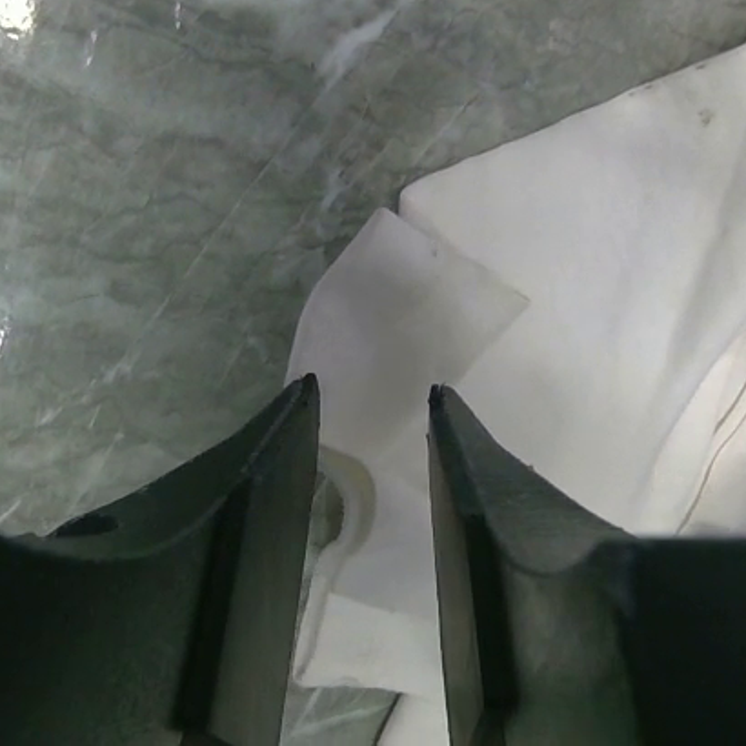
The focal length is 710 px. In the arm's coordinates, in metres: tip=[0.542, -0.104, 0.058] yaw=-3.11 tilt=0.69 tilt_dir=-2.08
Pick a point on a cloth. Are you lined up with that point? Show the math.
Cloth: at (701, 295)
Going straight down, the gripper lands at: (327, 348)
Offset right in the image: about 0.102 m
Offset up in the image: about 0.008 m
Image right, in the arm's axes = (cos(yaw), sin(yaw)) = (cos(-3.11), sin(-3.11)) = (-1.000, -0.032)
Image up, in the arm's axes = (-sin(yaw), cos(yaw)) = (0.032, -1.000)
Move = offset right * image right + offset up * image up = 0.102 * (-1.000, -0.032) + 0.008 * (0.032, -1.000) = (-0.102, -0.011) m
Target = tip + move = (0.542, -0.104) + (-0.102, -0.011) = (0.440, -0.115) m
Distance to move = sqrt((-0.102)^2 + (-0.011)^2) = 0.103 m
Lined up (within 0.02 m)? 0.103 >= 0.02, so no
